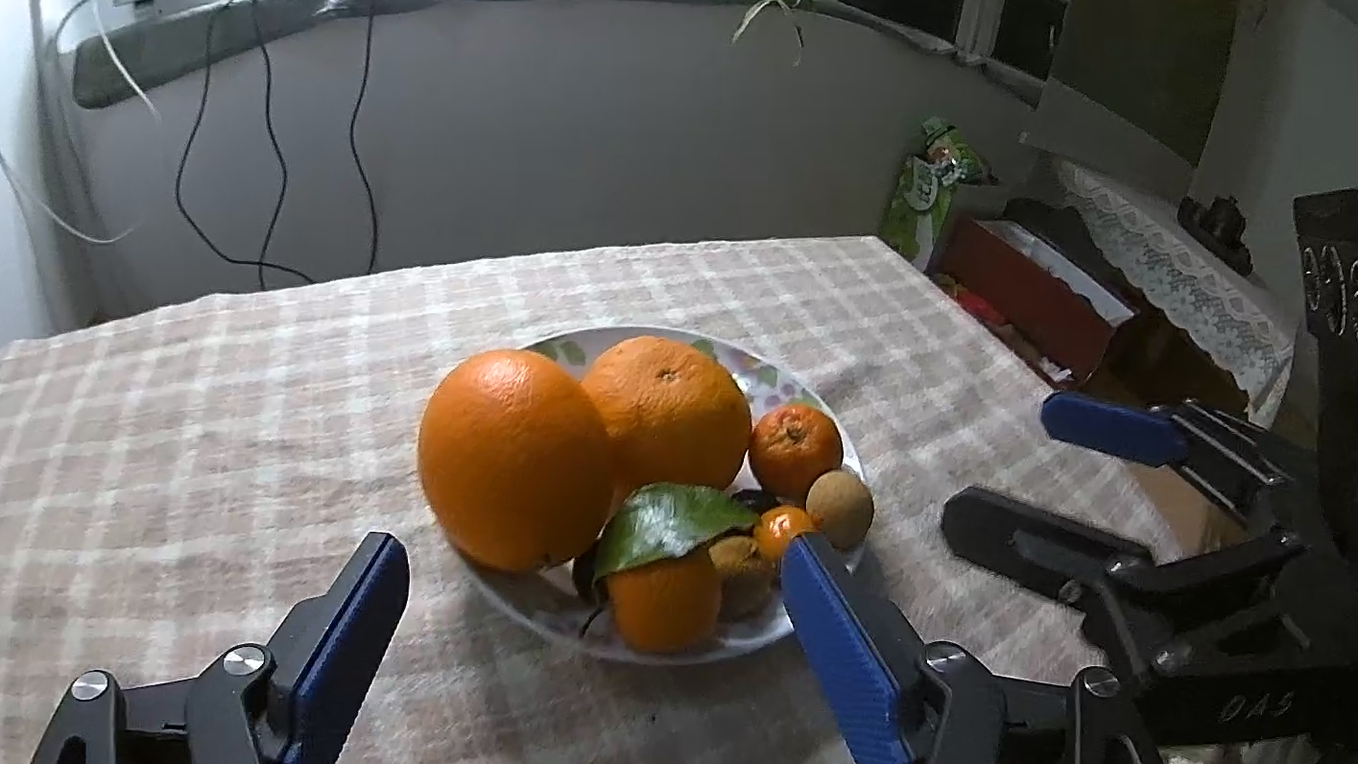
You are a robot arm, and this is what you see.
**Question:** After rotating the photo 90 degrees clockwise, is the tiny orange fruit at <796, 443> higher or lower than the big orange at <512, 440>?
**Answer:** lower

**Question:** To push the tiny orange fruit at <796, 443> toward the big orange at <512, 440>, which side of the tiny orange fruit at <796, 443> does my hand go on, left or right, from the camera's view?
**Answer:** right

